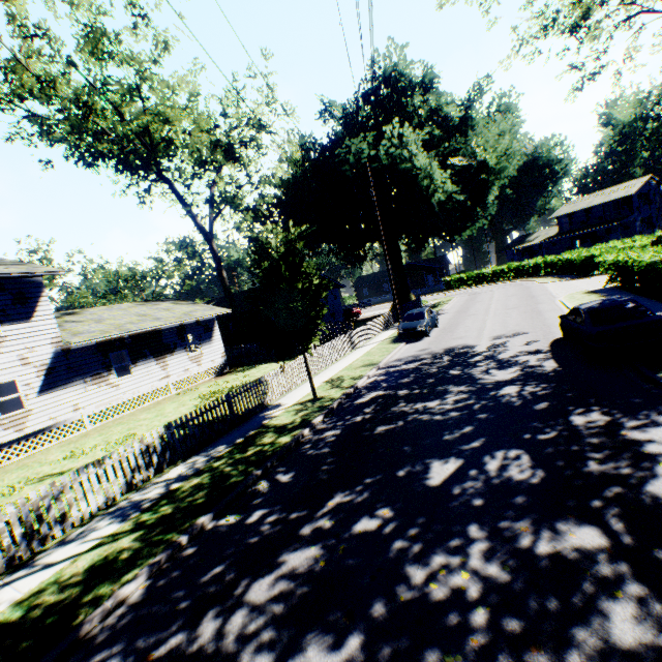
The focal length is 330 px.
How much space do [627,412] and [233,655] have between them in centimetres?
858

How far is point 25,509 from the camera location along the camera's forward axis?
279 inches

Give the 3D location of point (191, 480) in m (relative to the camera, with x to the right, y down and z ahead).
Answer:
(-3.64, 3.91, 8.65)

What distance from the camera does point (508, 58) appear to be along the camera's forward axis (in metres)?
18.9

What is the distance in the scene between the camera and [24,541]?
6996 mm

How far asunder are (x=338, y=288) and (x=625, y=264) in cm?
2549

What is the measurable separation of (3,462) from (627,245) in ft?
153

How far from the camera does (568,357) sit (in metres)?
11.5

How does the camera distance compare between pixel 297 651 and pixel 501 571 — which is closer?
pixel 297 651

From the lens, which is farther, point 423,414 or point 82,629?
point 423,414

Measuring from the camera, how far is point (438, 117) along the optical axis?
1389 inches

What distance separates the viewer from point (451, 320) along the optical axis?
993 inches

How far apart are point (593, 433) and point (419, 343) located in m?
12.7

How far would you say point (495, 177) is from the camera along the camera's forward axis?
3456 cm

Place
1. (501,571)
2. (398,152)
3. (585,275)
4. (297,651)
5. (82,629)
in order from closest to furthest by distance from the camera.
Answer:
1. (297,651)
2. (501,571)
3. (82,629)
4. (398,152)
5. (585,275)

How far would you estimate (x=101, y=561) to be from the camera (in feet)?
20.5

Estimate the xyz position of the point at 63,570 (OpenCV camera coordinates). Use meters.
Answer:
(-5.03, 4.50, 6.22)

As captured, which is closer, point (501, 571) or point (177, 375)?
point (501, 571)

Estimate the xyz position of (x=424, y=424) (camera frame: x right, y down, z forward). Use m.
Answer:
(2.52, 2.52, 8.92)

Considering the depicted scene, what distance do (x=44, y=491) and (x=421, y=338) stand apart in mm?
18319

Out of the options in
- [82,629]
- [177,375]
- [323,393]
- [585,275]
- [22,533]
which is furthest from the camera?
[585,275]

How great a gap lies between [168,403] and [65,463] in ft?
21.4

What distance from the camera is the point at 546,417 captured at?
7797 mm
